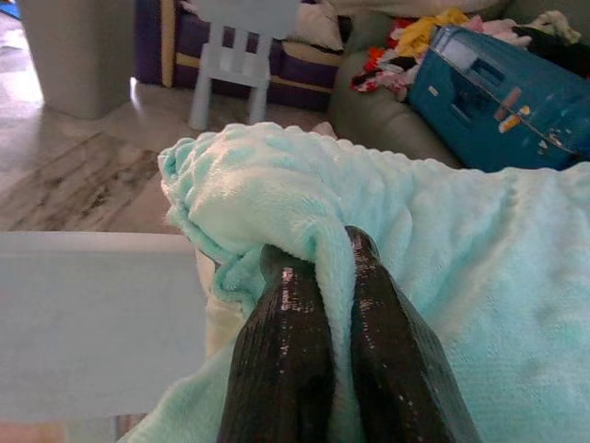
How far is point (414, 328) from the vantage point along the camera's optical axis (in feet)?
0.208

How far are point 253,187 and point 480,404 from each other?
0.237 feet

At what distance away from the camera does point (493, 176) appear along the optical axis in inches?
7.10

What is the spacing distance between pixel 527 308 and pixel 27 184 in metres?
1.374

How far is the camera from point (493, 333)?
9.6cm

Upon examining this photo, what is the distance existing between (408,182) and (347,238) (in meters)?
0.089

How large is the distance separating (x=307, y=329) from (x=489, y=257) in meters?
0.088

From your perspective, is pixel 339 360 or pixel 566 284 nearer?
pixel 339 360

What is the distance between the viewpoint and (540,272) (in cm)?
12.1

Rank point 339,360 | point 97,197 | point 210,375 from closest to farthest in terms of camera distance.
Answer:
point 339,360, point 210,375, point 97,197

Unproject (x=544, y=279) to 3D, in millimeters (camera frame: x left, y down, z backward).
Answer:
(-79, 18, -119)

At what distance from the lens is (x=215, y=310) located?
0.130m

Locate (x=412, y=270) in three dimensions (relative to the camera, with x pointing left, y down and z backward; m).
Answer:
(-0.036, 0.015, -0.118)

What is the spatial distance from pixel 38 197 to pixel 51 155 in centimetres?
21.5

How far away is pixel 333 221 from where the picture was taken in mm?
77

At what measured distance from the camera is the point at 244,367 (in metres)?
0.062

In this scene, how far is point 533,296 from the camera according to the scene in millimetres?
111

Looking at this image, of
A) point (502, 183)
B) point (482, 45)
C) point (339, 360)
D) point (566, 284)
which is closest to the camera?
point (339, 360)

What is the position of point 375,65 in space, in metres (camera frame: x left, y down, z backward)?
(-0.296, -0.599, -1.425)

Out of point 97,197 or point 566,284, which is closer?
point 566,284

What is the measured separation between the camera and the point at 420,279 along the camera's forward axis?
116 mm

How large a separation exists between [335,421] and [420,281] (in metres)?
0.065

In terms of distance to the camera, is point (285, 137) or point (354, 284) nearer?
point (354, 284)
